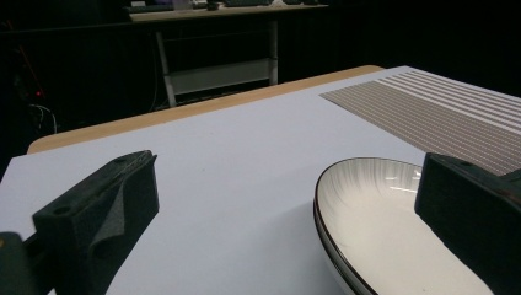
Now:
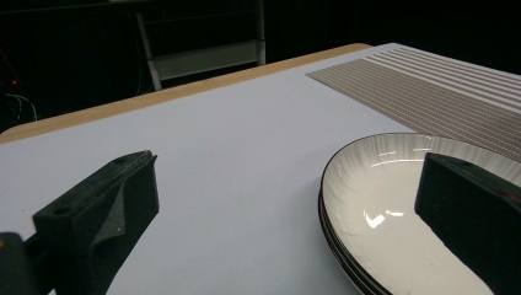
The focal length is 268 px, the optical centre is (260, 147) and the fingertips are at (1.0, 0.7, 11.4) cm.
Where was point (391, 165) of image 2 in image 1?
[387, 190]
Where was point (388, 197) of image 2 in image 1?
[383, 218]
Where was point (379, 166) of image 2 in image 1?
[375, 189]
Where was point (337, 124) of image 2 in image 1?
[348, 144]
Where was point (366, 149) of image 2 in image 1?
[364, 169]
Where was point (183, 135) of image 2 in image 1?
[200, 151]
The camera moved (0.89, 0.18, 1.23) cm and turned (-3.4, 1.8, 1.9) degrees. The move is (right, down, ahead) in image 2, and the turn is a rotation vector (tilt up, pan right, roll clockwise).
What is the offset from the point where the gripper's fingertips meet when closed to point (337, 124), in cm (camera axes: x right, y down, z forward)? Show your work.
In image 1: (348, 144)
Lens distortion: small
Corrected for the turn = (348, 144) rotated by (3.4, -1.8, -1.9) degrees = (339, 125)
Parallax in x = 339 − 337 = 2 px, too small to triangulate
Depth ≈ 36.0 cm
Right of the camera = (x − centre x) × depth / focal length = (337 − 260) × 36.0 / 268 = 10.3 cm
Down from the camera = (y − centre y) × depth / focal length = (124 − 147) × 36.0 / 268 = -3.1 cm
Offset = (right, down, depth) − fingertips = (10.3, -3.1, 36.0) − (1.0, 0.7, 11.4) = (9.3, -3.8, 24.6) cm
Between the fingers? no
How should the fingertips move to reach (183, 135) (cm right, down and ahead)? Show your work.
In image 1: (200, 151)
Lens distortion: small
Corrected for the turn = (200, 151) rotated by (3.4, -1.8, -1.9) degrees = (191, 137)
Parallax in x = 191 − 183 = 8 px, too small to triangulate
Depth ≈ 35.1 cm
Right of the camera = (x − centre x) × depth / focal length = (183 − 260) × 35.1 / 268 = -10.1 cm
Down from the camera = (y − centre y) × depth / focal length = (135 − 147) × 35.1 / 268 = -1.6 cm
Offset = (right, down, depth) − fingertips = (-10.1, -1.6, 35.1) − (1.0, 0.7, 11.4) = (-11.1, -2.3, 23.7) cm
Between the fingers? no
